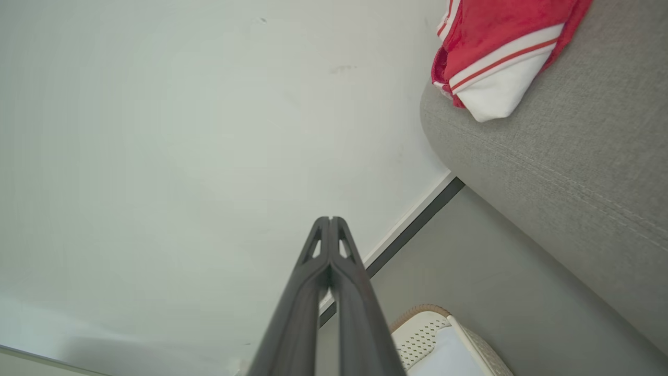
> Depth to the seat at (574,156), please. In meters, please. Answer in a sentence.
The photo places the seat at (574,156) at a depth of 0.178m.
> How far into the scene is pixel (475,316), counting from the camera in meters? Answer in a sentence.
Relative to the camera, pixel (475,316) sits at a depth of 0.509m.
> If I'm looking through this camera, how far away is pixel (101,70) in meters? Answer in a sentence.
The estimated depth of pixel (101,70) from the camera is 0.450m.
